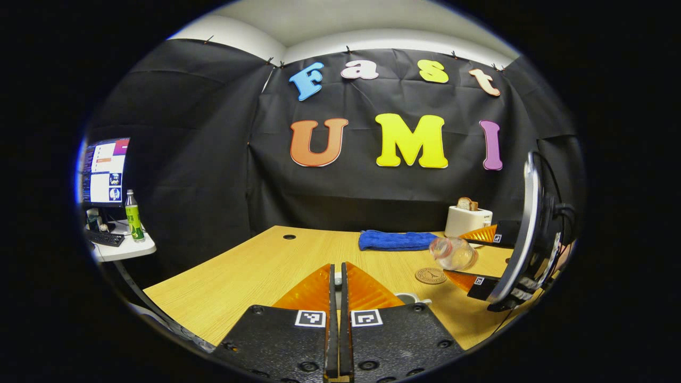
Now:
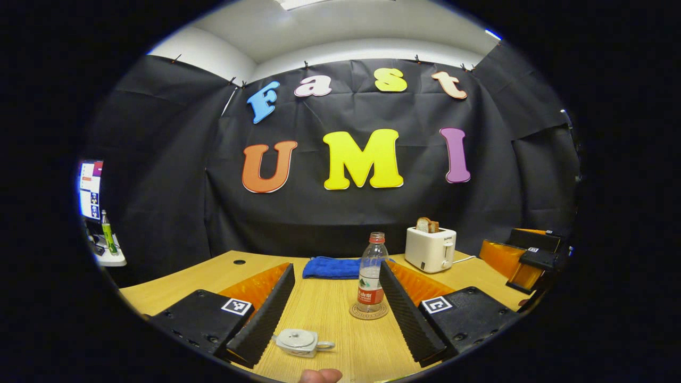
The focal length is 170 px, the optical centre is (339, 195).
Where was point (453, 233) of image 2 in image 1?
[490, 212]
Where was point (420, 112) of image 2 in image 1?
[461, 104]
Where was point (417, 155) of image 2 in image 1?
[460, 142]
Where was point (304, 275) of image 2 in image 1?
[361, 248]
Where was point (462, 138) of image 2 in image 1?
[497, 131]
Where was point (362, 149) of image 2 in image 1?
[412, 131]
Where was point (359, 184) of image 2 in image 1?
[409, 162]
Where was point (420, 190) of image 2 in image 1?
[461, 173]
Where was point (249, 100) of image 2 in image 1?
[291, 79]
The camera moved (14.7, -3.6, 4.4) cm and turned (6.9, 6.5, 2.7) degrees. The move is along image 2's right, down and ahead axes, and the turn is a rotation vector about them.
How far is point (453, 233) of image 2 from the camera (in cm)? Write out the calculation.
Same point in image 1: (490, 212)
Lens distortion: too large to triangulate
Depth ≈ 45.3 cm
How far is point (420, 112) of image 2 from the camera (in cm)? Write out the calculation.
Same point in image 1: (461, 104)
Lens distortion: too large to triangulate
Depth ≈ 70.5 cm
